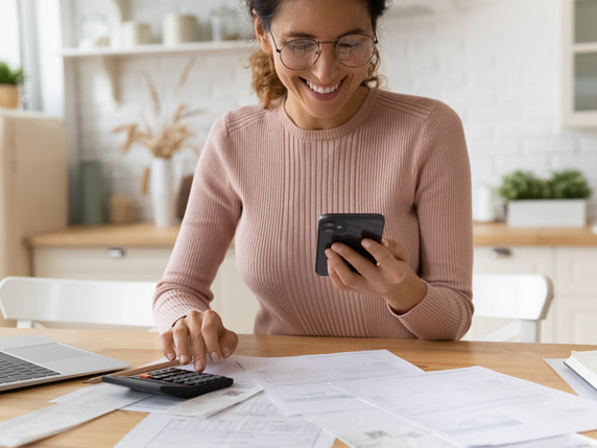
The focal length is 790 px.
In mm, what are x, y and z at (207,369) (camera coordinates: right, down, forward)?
(-142, 226, 1219)

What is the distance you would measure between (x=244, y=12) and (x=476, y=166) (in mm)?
2049

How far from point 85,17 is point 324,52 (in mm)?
2745

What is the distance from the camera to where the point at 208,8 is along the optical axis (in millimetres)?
3714

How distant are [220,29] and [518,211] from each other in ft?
5.07

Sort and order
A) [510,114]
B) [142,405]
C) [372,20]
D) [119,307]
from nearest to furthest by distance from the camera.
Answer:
[142,405], [372,20], [119,307], [510,114]

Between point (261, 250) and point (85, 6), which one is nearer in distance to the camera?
point (261, 250)

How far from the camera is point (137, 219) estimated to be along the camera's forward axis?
3899 millimetres

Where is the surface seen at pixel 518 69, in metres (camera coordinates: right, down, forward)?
(0.95, -0.67, 3.43)

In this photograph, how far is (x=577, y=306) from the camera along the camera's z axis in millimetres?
2876

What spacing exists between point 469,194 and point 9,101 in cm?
264

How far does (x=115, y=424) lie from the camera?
0.97 metres

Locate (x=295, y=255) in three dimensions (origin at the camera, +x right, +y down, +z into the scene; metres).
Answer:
(-0.01, 0.06, 1.60)

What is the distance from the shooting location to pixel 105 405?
3.40 ft

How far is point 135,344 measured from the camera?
4.66 feet

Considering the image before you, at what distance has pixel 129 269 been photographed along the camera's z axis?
3.24 meters

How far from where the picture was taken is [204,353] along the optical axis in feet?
3.99

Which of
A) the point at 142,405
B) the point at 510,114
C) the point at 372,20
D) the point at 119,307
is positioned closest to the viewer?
the point at 142,405

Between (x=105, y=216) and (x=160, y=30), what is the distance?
0.95m

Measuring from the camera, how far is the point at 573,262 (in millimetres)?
2870

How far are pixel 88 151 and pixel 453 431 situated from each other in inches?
131

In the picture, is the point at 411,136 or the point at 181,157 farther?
the point at 181,157

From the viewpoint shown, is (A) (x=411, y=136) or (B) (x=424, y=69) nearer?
(A) (x=411, y=136)
